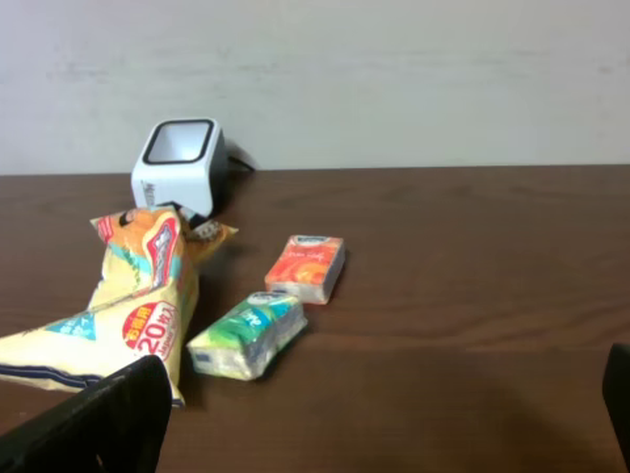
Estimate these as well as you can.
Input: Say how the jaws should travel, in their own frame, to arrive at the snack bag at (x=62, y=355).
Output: 7.6 inches left, 4.1 inches down and 5.2 inches forward.
